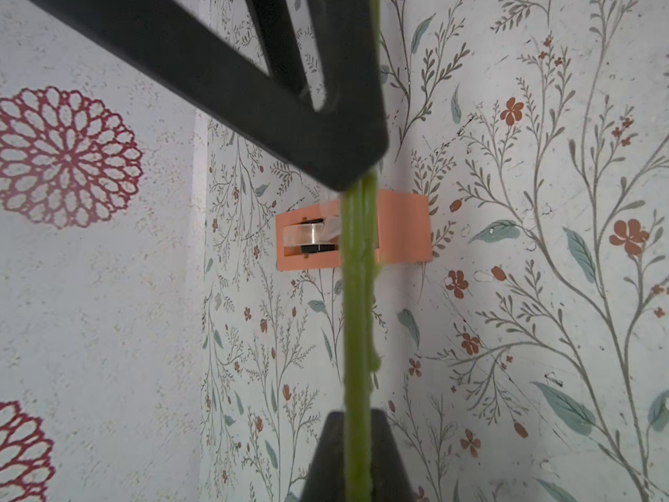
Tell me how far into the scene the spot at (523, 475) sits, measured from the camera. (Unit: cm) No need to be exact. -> 20 centimetres
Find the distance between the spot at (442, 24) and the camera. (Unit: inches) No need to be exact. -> 9 inches
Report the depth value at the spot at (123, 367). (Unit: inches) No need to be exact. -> 21 inches
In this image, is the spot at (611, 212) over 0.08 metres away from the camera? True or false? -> true
